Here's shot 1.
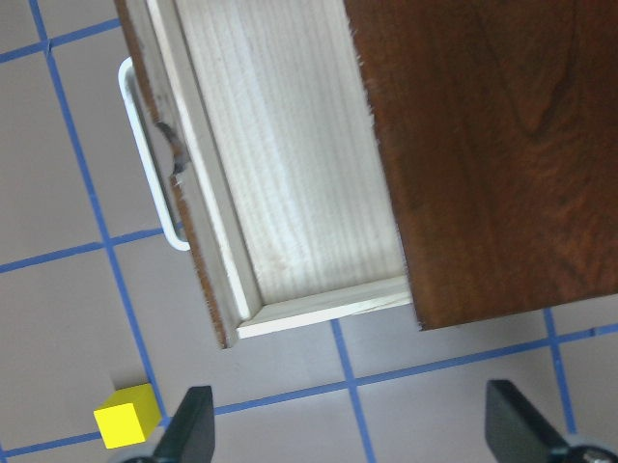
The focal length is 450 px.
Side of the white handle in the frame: left.
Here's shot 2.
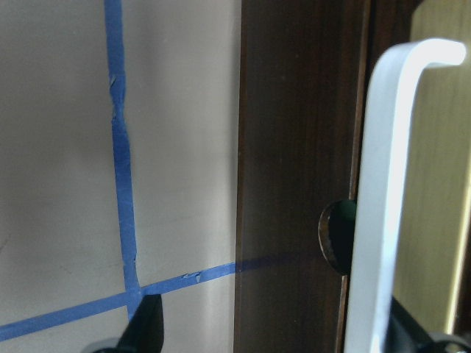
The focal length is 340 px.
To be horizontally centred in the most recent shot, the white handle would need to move left.
